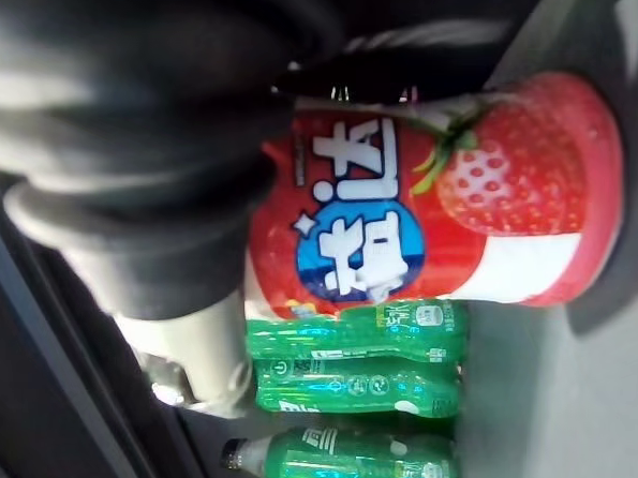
Depth-wise, the spot at (428, 463) exceeds the spot at (355, 147) by 18 cm.
Between the spot at (128, 185) and the spot at (583, 23), the lens is nearest to the spot at (128, 185).
Of the spot at (493, 266) and the spot at (548, 353), the one with the larger depth is the spot at (548, 353).
The estimated depth of the spot at (529, 445) from the camera is 13 cm.
Taking depth into account, the spot at (128, 185) and the spot at (428, 463) are 30 cm apart.
